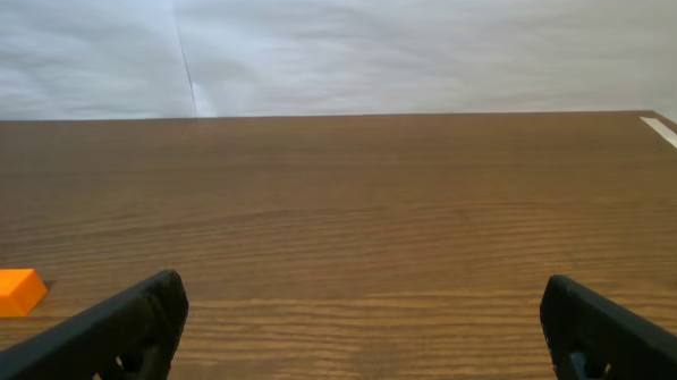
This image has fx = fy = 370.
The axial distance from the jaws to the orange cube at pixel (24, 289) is 139 millimeters.
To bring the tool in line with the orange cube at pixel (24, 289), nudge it left.
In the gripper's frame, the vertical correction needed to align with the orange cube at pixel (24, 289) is 142 millimeters down.
